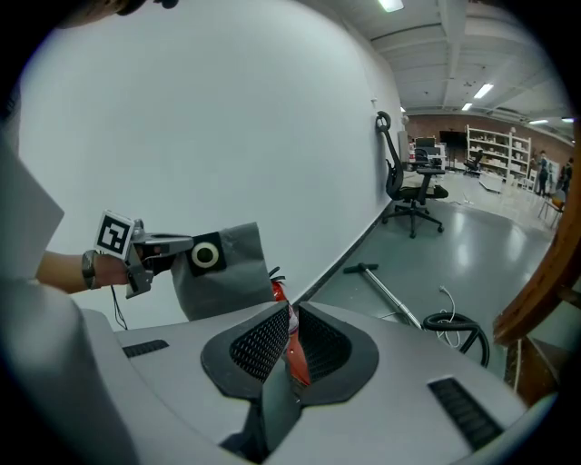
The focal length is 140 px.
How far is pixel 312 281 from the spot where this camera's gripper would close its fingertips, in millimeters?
808

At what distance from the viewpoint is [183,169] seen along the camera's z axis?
1.084 feet

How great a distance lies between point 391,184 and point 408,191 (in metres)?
0.179

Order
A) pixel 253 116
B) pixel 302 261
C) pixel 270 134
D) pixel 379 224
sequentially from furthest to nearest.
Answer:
pixel 379 224 > pixel 302 261 > pixel 270 134 > pixel 253 116

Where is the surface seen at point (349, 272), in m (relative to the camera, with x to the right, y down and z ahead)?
(0.420, 0.288, 0.957)

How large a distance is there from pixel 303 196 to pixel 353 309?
0.700m

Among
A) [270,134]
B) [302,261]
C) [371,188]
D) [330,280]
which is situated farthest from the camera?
[371,188]

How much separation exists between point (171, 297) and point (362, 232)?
135.8 centimetres

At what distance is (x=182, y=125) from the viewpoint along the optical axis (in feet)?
0.937

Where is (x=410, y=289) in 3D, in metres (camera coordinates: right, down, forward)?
(0.756, 0.361, 0.688)

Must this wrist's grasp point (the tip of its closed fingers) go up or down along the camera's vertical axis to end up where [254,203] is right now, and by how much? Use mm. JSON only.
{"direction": "up", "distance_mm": 166}

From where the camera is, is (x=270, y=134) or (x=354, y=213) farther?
(x=354, y=213)

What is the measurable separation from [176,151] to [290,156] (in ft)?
1.405

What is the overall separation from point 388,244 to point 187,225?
1.391 m

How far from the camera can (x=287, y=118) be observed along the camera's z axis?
19.33 inches

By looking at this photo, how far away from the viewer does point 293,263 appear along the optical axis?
712 millimetres

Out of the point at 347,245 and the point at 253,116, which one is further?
the point at 347,245

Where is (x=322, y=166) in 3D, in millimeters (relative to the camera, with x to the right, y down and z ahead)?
(158, -357, 687)

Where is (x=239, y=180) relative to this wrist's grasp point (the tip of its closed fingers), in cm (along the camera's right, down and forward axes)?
(-18.4, -24.1, 34.5)

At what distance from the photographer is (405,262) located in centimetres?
87.9

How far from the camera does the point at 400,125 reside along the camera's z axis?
1.566 meters

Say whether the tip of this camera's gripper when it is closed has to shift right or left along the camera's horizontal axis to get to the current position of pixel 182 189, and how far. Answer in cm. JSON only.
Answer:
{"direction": "left", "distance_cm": 33.0}

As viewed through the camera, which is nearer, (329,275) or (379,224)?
(329,275)

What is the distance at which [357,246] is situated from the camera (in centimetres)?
114.1

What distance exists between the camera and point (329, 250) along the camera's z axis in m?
0.890

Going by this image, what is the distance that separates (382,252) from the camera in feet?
3.404

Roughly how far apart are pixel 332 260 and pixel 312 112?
0.911 m
